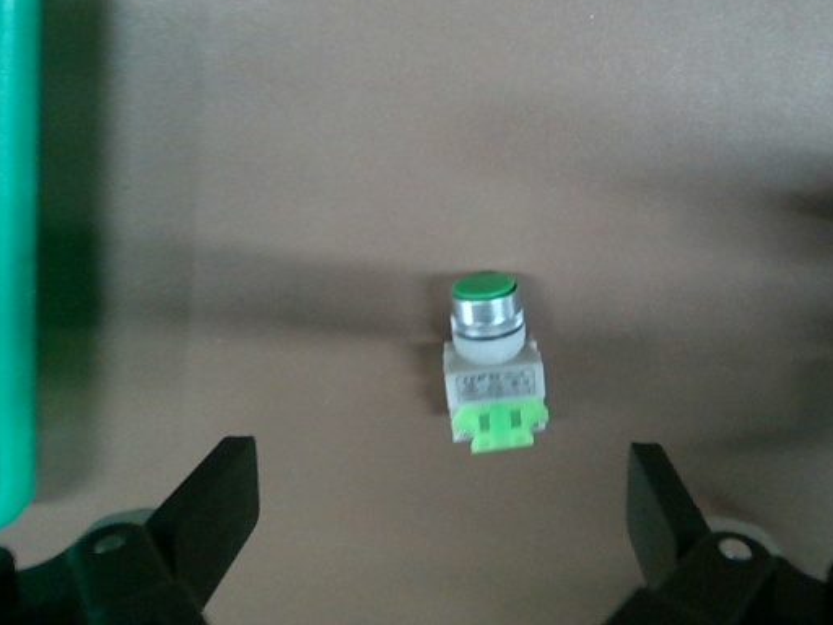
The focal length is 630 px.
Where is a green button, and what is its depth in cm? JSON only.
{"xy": [480, 287], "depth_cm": 23.5}
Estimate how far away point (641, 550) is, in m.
0.136
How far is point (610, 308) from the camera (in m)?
0.257
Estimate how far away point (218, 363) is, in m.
0.252
